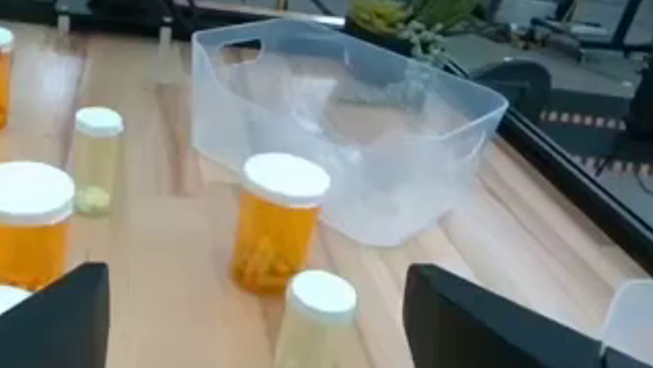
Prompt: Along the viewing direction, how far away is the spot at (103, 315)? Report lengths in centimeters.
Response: 9.5 cm.

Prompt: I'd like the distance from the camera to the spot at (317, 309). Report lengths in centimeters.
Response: 26.9 cm.

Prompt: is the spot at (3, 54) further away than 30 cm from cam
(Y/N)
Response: Y.

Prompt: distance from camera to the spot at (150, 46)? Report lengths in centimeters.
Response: 67.9 cm.

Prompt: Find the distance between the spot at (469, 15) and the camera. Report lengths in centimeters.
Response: 69.2 cm.

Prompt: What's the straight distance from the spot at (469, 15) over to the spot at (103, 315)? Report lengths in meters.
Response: 0.648 m.

